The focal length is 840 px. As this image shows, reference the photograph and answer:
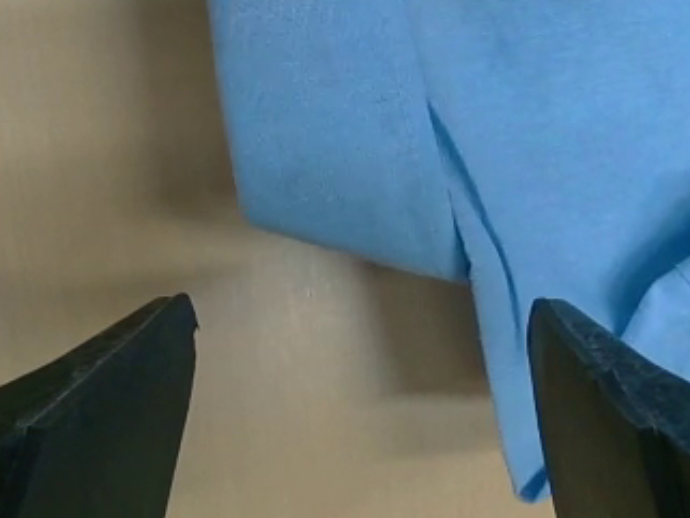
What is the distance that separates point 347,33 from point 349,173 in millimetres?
26

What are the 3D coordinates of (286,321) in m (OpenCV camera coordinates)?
(-0.013, 0.014, 0.200)

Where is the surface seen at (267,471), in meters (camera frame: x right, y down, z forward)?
(-0.019, 0.051, 0.208)

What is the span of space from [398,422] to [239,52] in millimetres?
108

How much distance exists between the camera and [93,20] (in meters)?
0.169

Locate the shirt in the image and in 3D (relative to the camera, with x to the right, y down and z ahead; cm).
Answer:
(602, 18), at (6.0, -5.6, 19.1)

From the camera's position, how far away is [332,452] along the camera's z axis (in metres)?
0.213

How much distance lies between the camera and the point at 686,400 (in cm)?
9.4

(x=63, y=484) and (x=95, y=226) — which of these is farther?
(x=95, y=226)

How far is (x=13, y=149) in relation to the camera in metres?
0.170

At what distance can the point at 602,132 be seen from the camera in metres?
0.200

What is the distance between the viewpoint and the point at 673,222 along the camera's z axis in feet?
0.706

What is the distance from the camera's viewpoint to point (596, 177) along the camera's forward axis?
20.3 centimetres

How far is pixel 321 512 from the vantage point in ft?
0.709

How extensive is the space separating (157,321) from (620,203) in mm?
126

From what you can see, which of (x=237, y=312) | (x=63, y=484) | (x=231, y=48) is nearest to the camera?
(x=63, y=484)

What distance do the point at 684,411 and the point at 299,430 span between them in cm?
13.0

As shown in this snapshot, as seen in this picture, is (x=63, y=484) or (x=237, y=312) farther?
(x=237, y=312)
